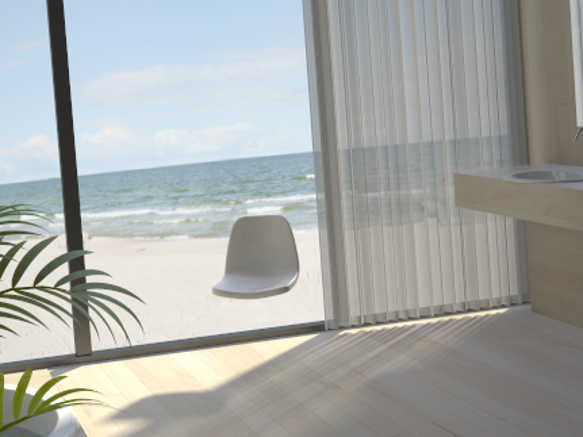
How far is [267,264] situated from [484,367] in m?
1.14

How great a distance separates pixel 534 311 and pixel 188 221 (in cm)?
1031

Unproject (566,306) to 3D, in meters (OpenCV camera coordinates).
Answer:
(1.36, 0.43, 6.17)

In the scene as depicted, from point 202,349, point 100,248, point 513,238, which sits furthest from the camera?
point 100,248

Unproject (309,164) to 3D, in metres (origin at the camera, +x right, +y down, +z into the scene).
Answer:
(0.24, -0.75, 16.50)

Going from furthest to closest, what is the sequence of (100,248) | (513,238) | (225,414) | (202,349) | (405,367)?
(100,248), (513,238), (202,349), (405,367), (225,414)

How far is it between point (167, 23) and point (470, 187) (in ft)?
34.6

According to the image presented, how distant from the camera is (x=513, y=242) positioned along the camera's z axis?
6.52 m

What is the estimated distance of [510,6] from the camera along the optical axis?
6.39 metres

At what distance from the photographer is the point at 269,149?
16.4 metres

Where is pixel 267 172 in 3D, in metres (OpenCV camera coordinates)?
(-0.34, -0.63, 16.47)

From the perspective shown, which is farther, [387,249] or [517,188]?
[387,249]

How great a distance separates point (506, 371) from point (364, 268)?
116cm

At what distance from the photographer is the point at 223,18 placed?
16152mm

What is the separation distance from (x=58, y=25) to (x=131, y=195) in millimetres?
10574

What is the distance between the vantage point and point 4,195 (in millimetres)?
15788

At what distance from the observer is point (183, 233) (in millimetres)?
16416

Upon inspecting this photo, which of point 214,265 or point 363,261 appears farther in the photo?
point 214,265

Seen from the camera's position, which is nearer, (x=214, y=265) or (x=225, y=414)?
(x=225, y=414)

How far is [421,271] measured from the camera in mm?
6377

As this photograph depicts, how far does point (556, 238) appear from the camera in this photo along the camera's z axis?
6.17 meters

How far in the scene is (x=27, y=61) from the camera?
1569cm

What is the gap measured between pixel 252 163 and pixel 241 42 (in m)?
1.65
